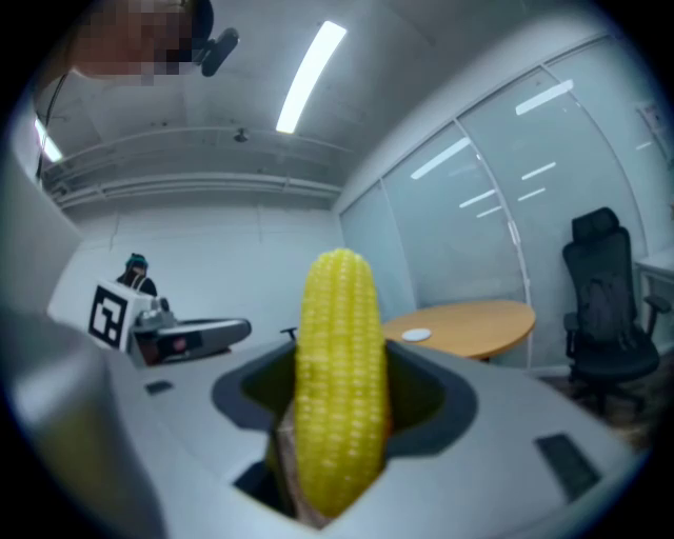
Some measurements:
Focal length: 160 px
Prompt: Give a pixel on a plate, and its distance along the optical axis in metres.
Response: (416, 335), 0.7 meters

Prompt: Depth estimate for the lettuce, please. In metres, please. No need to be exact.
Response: Not in frame

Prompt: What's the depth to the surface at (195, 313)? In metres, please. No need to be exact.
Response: 1.6 meters

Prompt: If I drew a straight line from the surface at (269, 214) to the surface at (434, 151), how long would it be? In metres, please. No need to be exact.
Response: 2.4 meters

